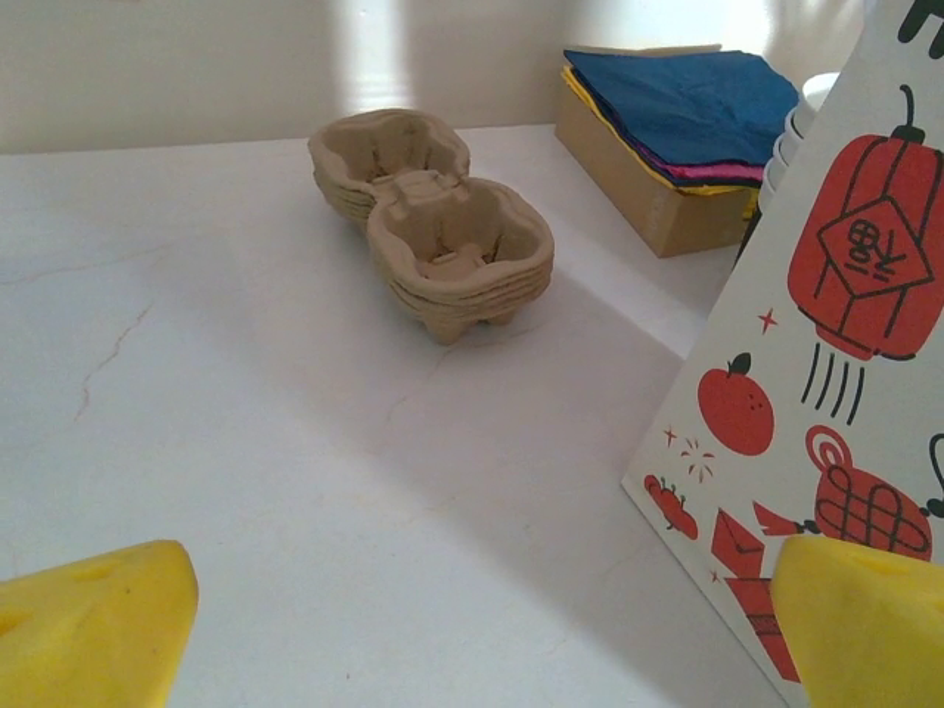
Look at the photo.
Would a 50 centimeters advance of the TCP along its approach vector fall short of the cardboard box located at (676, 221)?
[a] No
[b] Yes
a
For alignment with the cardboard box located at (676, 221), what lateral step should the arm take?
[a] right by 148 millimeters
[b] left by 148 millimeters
a
